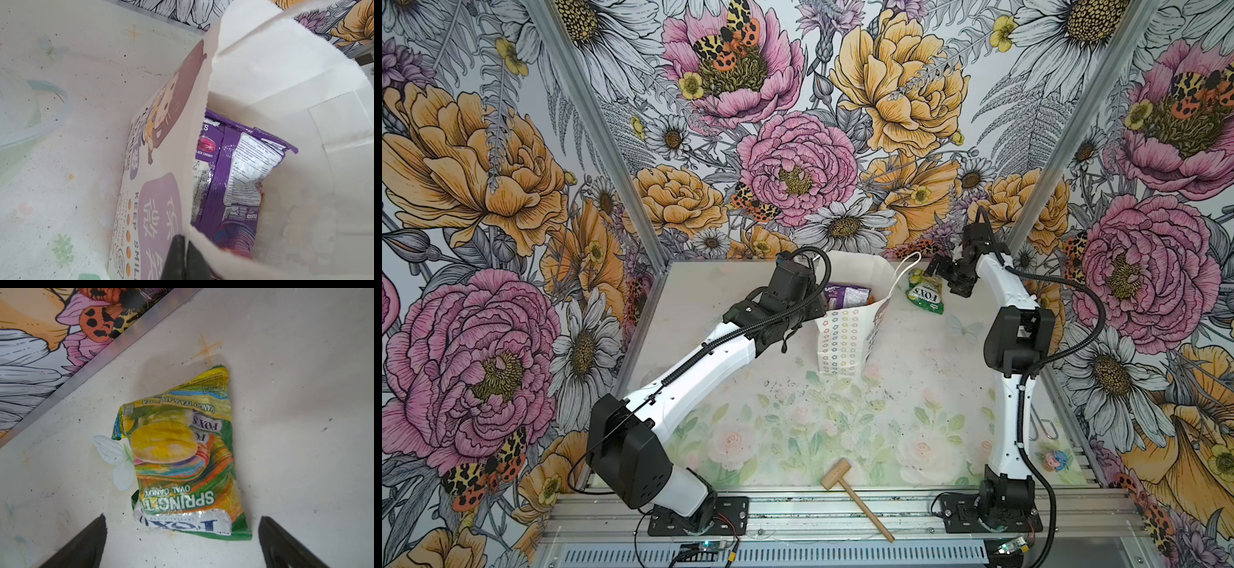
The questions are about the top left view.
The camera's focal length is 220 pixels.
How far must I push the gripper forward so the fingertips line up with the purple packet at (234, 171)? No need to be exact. Approx. 3 inches
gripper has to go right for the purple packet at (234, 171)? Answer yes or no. Yes
